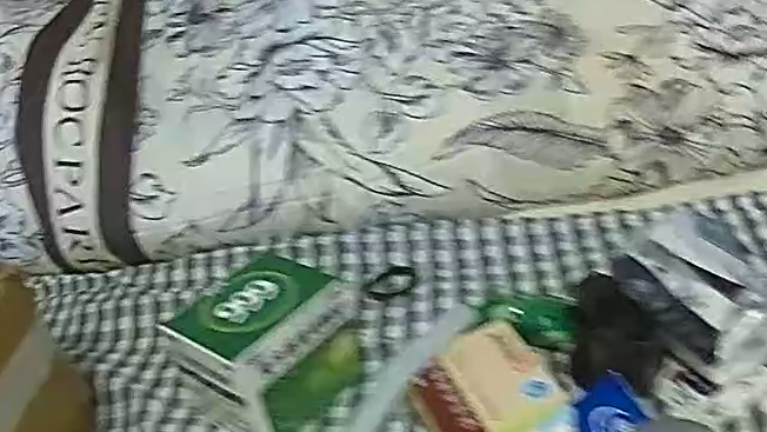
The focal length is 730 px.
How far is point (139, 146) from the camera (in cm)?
60.9
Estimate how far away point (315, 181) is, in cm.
56.8
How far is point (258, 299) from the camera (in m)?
0.438
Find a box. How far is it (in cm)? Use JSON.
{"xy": [267, 350], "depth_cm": 41.1}
